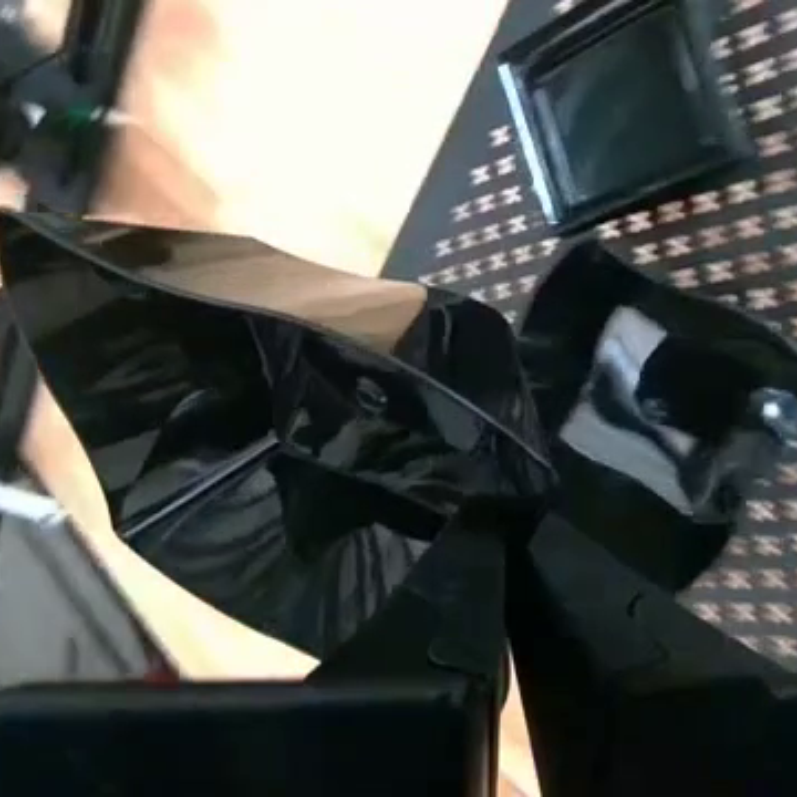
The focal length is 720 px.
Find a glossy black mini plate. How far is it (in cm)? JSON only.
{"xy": [627, 120], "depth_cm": 22.1}
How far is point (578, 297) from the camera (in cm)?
23.2
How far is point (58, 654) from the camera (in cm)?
258.1
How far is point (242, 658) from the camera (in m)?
0.633
